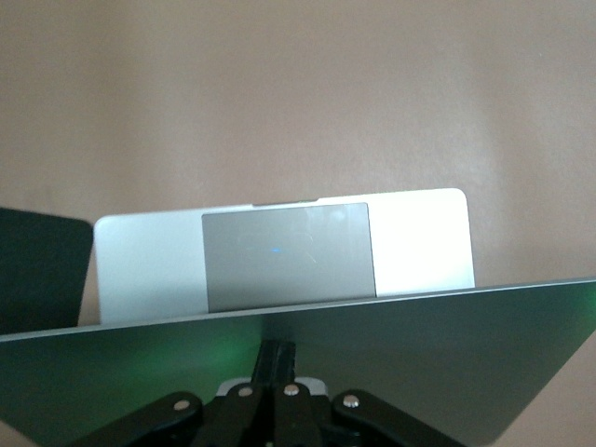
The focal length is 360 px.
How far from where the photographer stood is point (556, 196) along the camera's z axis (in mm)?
310

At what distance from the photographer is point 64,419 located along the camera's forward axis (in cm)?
18.4

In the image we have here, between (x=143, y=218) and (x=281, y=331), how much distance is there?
0.180 meters

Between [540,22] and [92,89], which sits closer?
[92,89]

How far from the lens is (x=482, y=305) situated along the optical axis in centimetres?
16.8

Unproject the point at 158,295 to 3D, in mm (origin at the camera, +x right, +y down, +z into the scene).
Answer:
(-112, 54, 283)

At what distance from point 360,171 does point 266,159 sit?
79 mm

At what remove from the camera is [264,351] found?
151 mm

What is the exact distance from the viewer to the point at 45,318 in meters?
0.282

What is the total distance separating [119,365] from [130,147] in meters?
0.191

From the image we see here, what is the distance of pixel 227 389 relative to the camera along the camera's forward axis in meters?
0.123

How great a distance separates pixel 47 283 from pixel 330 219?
0.231m

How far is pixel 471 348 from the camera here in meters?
0.185

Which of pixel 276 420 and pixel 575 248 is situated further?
pixel 575 248

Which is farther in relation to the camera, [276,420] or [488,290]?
[488,290]

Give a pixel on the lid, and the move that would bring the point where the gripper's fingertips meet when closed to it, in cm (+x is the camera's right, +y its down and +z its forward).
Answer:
(446, 354), offset (8.5, 0.3, 2.1)

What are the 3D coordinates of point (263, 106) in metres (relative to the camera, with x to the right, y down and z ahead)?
(-0.032, -0.101, 0.302)

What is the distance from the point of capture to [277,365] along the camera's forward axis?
13.8cm

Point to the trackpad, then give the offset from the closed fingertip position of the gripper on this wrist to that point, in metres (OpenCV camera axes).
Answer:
(288, 256), offset (0.000, -0.039, 0.127)
